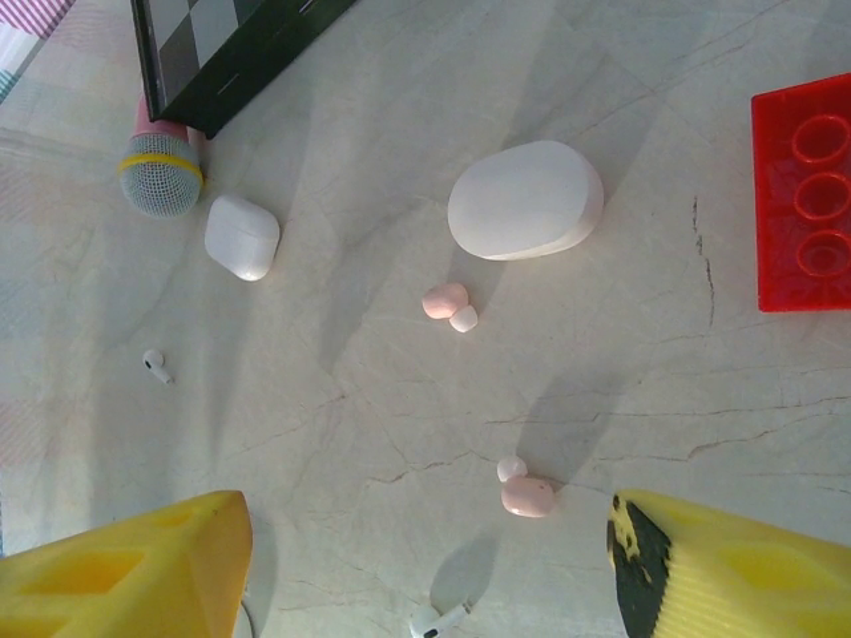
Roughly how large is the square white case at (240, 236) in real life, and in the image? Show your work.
Physical size: about 4.3 cm
Edge pixels: (229, 270), (252, 202)
Size in the image = sqrt((252 - 229)^2 + (270 - 202)^2) = 72 px
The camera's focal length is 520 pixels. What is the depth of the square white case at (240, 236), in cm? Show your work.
Depth = focal length * physical size / size in the image = 520 * 4.3 / 72 = 31.1 cm
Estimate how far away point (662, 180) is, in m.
0.189
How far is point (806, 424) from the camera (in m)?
0.163
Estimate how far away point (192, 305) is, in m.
0.379
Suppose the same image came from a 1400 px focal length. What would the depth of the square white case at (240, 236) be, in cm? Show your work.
Depth = focal length * physical size / size in the image = 1400 * 4.3 / 72 = 83.6 cm
